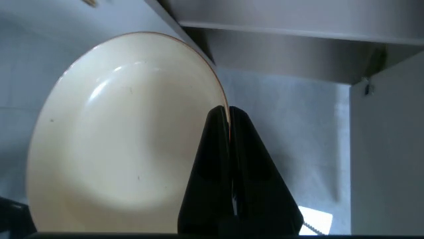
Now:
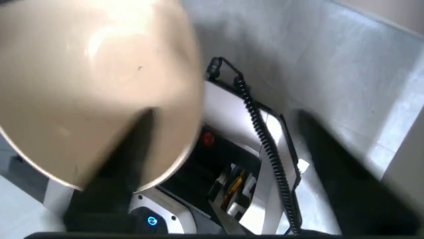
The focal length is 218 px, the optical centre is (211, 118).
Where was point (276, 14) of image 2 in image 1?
[223, 91]
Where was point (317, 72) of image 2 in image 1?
[268, 124]
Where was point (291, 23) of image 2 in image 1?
[236, 94]
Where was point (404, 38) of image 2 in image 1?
[319, 84]
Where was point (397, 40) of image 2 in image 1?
[315, 87]
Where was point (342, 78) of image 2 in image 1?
[290, 124]
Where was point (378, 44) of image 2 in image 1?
[304, 92]
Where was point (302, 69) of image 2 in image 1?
[256, 125]
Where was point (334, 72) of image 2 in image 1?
[281, 121]
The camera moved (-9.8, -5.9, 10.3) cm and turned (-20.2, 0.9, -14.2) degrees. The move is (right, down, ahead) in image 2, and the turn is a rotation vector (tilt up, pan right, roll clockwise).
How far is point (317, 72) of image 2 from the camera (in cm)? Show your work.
In image 1: (268, 124)
Lens distortion: small
With the camera's turn undone = (268, 124) rotated by (20.2, -0.9, 14.2) degrees = (273, 60)
Disparity in x = 273 - 317 = -44 px
Pixels from centre = 273 - 211 = 62 px
Depth = (focal length * move right - pixels from centre * move ahead) / disparity = (218 * (-9.8) - 62 * 10.3) / (-44) = (-2136.4 - 638.6) / (-44) = -2775 / (-44) = 63.1 cm
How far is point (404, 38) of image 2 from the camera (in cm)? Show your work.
In image 1: (319, 84)
Lens distortion: small
With the camera's turn undone = (319, 84) rotated by (20.2, -0.9, 14.2) degrees = (341, 30)
Disparity in x = 341 - 404 = -63 px
Pixels from centre = 341 - 211 = 130 px
Depth = (focal length * move right - pixels from centre * move ahead) / disparity = (218 * (-9.8) - 130 * 10.3) / (-63) = (-2136.4 - 1339) / (-63) = -3475.4 / (-63) = 55.2 cm
